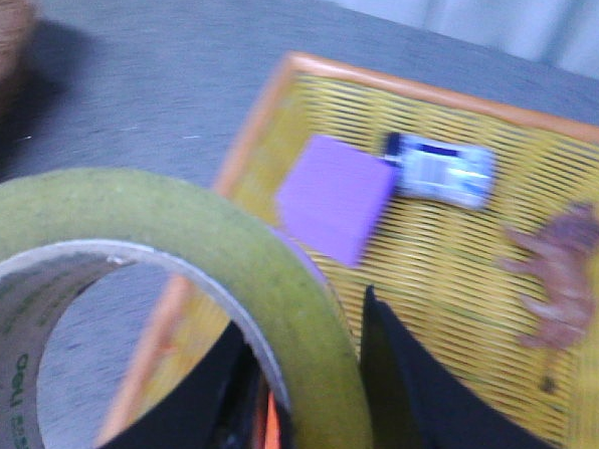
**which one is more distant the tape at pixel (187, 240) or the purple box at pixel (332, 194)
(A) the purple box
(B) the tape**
(A)

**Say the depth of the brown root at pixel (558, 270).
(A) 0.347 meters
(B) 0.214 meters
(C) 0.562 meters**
(A)

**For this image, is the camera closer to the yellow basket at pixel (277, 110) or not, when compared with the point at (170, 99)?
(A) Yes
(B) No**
(A)

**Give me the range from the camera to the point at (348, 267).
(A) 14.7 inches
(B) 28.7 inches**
(A)

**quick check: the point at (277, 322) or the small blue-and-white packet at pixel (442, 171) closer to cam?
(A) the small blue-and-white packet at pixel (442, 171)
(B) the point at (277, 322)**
(B)

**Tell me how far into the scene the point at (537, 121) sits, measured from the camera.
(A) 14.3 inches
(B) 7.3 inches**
(A)

